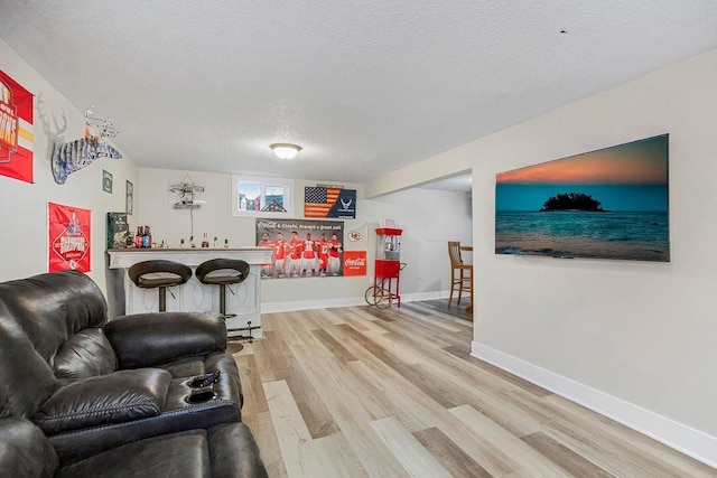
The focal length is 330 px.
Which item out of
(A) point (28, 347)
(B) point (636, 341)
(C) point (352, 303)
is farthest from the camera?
(C) point (352, 303)

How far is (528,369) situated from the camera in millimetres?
2904

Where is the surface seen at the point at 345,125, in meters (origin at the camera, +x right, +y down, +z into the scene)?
(-0.12, -1.05, 3.06)

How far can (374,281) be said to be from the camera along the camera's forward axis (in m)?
6.29

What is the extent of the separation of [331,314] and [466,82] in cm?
415

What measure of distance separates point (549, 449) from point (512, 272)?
4.95ft

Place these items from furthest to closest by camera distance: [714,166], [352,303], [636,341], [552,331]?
1. [352,303]
2. [552,331]
3. [636,341]
4. [714,166]

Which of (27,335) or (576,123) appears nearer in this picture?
(27,335)

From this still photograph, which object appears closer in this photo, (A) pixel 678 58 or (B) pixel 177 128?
(A) pixel 678 58

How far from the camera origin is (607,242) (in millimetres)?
2297

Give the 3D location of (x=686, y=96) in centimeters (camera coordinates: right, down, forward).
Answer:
(194, -84, 196)

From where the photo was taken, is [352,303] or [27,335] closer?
[27,335]

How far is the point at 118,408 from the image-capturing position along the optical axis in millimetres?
1162

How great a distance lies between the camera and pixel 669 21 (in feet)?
5.20

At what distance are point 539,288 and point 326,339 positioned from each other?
2420mm

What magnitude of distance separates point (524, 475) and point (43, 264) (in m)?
3.11

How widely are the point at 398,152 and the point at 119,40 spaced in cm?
284

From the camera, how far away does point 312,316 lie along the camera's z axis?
5285 millimetres

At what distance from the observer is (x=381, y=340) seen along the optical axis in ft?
13.2

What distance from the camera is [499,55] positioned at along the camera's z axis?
6.17 feet

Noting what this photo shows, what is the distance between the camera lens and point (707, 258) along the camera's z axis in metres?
1.88

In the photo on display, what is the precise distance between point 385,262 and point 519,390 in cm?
342

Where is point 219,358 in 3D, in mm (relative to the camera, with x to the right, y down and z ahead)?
(-812, 697, 1928)
